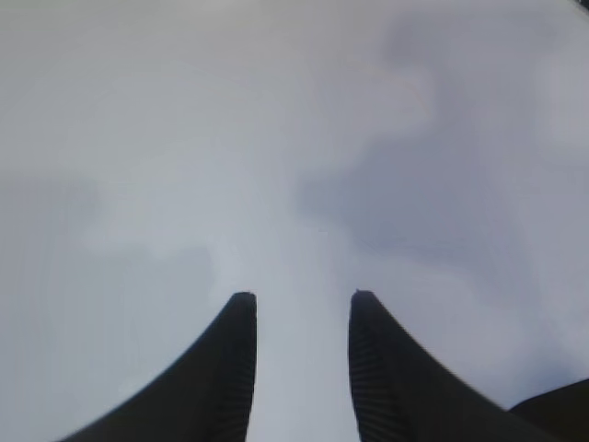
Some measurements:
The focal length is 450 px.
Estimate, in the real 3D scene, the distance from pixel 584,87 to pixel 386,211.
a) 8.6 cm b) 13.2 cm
b
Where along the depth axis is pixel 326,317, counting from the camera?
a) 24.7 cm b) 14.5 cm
a
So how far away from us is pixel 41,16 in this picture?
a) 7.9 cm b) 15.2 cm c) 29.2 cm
c
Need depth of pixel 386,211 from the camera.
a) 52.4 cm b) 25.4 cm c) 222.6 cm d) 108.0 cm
b
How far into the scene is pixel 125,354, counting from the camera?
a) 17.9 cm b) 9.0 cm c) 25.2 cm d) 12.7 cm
c
